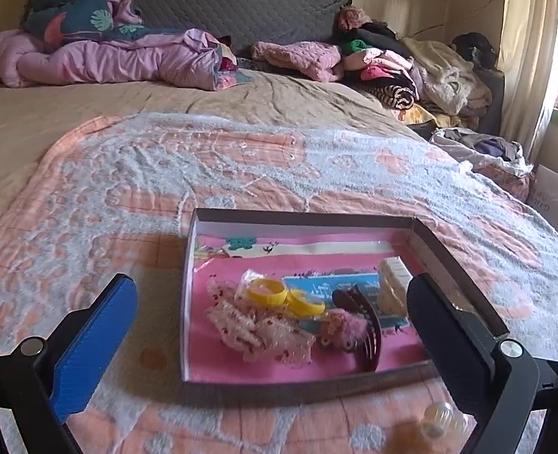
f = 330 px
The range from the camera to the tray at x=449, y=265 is 369 mm.
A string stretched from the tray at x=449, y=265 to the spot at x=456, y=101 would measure 1556 mm.
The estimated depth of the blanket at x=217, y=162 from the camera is 581 mm.
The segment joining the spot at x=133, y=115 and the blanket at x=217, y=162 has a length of 272 mm.
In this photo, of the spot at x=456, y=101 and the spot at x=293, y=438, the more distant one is the spot at x=456, y=101.
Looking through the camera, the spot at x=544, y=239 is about 506 mm away.
